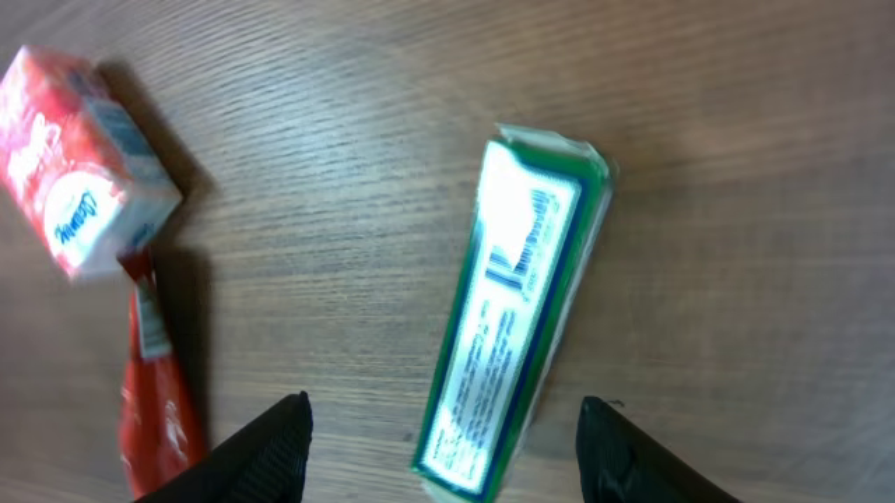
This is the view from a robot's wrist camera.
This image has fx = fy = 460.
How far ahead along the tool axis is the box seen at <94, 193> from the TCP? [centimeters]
8 centimeters.

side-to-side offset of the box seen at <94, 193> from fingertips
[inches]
Left by 5 inches.

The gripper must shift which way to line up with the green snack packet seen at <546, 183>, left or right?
Right.

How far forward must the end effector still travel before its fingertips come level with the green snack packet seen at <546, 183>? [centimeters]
2 centimeters.

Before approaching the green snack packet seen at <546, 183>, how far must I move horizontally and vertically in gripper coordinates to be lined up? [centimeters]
Right by 2 centimeters, up by 4 centimeters.

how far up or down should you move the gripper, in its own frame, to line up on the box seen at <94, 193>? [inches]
Up by 1 inch.

